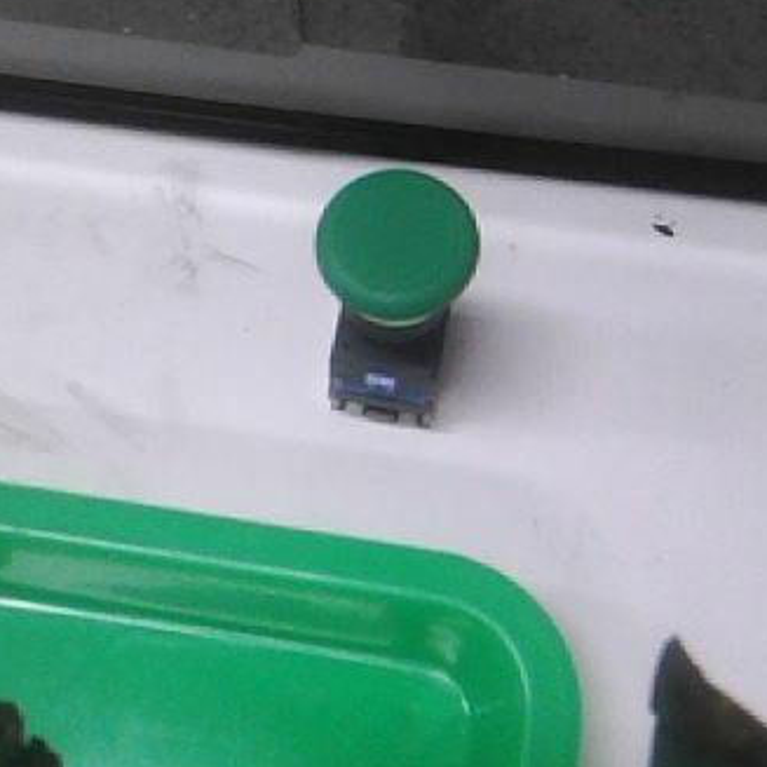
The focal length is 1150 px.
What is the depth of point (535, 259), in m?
0.343
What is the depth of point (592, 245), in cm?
34.4
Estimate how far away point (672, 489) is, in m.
0.318
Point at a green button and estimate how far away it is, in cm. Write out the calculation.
Pixel: (395, 238)
Edge pixels: (342, 189), (451, 299)
Apparent size = sqrt((451 - 342)^2 + (299 - 189)^2) = 155 px
Real size: about 3.6 cm
Distance = focal length * real size / apparent size = 1150 * 3.6 / 155 = 26.7 cm
